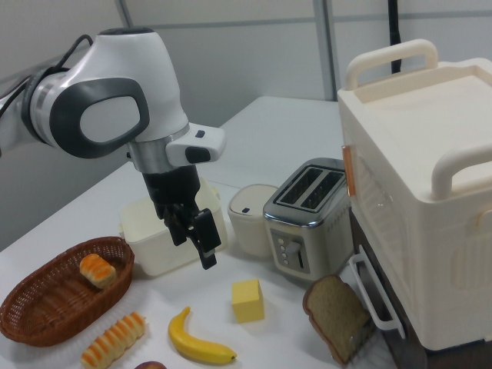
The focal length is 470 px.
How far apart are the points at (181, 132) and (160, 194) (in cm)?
9.3
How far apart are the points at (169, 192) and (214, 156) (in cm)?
8.5
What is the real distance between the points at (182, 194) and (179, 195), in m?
0.005
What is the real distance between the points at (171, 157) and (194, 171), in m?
0.060
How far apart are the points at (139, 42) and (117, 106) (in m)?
0.082
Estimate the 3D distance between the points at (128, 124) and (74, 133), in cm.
6.1
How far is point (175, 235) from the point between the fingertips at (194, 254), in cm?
4.8
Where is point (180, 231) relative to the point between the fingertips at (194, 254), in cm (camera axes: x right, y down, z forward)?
-2.6, -3.3, 2.4
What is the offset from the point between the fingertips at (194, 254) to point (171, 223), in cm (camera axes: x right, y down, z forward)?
-3.8, -4.8, 0.4
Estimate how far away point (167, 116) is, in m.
0.593
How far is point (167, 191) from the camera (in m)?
0.637
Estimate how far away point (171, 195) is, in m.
0.641
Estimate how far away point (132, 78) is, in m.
0.550
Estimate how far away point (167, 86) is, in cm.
58.0
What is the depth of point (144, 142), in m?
0.596
